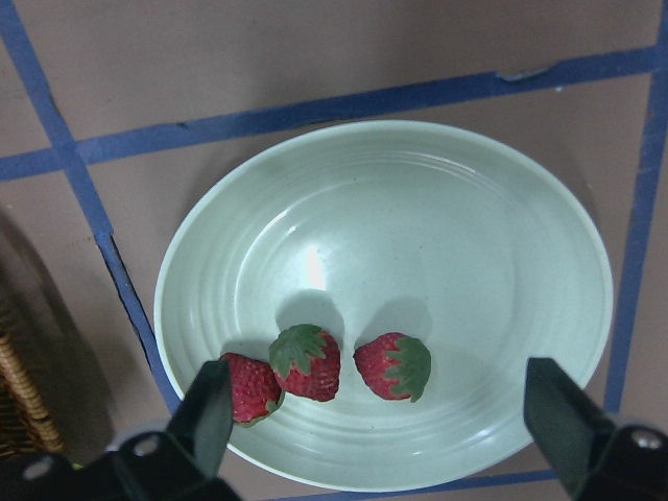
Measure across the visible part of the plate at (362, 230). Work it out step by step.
Physical size ≈ 19.0 cm
Edge pixels: (156, 306), (611, 306)
Size in the image = 611 - 156 = 455 px
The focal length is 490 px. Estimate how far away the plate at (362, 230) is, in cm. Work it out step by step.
Distance = focal length * physical size / size in the image = 490 * 19.0 / 455 = 20.5 cm
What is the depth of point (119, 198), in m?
0.210
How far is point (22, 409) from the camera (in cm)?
23.2
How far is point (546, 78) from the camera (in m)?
0.186
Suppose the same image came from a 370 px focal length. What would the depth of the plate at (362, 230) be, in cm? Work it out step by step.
Distance = focal length * physical size / size in the image = 370 * 19.0 / 455 = 15.5 cm
